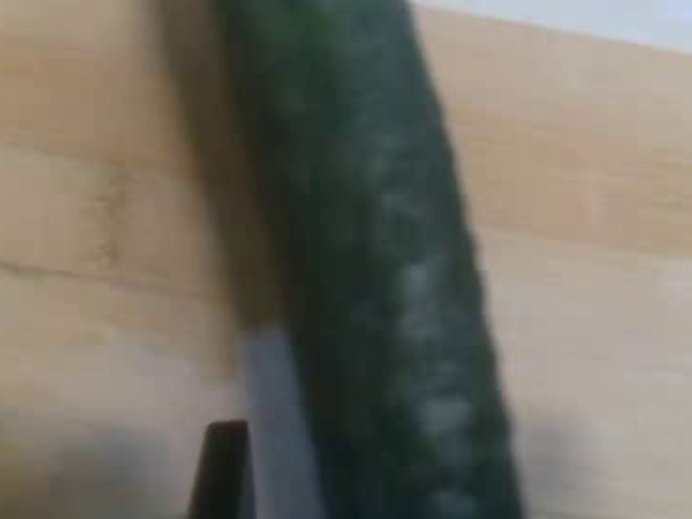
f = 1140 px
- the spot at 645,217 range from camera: 24.5 centimeters
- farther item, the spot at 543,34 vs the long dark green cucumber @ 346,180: the spot at 543,34
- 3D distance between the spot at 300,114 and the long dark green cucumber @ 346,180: 1.5 centimeters
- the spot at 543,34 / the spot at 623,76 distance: 1.9 centimeters
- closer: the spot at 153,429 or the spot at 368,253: the spot at 368,253
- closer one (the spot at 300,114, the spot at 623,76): the spot at 300,114
